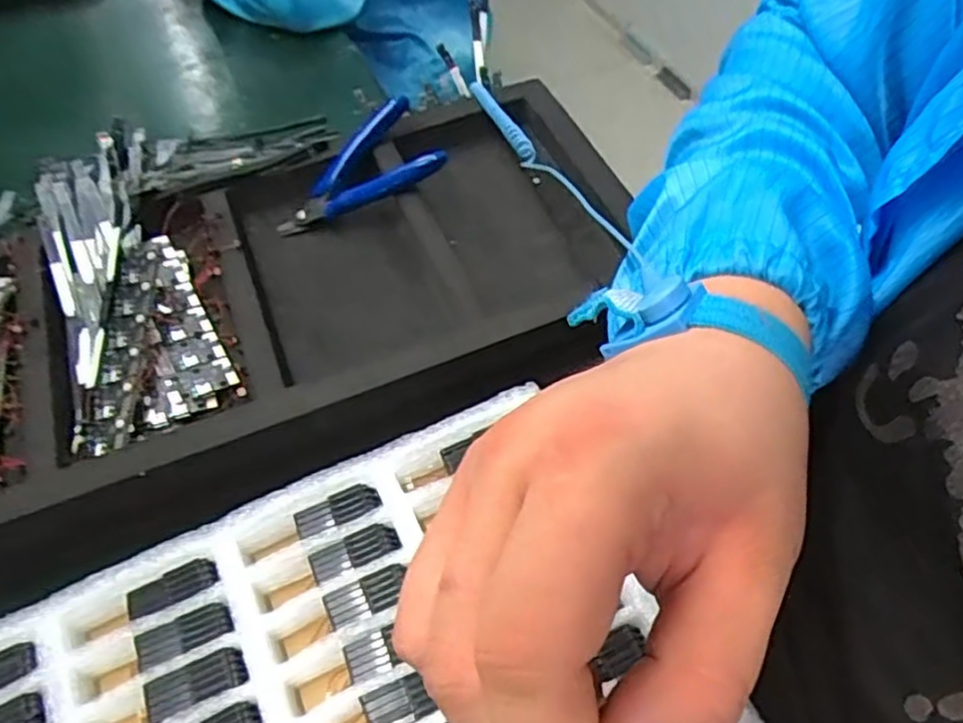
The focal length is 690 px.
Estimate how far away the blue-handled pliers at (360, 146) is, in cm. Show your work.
Edge pixels: (404, 98), (281, 235)
True span parallel to the image plane ≈ 12.1 cm
Span in pixels = √((404 - 281)² + (235 - 98)²) = 184 px
Distance = focal length · true span / span in pixels = 690 · 12.1 / 184 = 45.4 cm
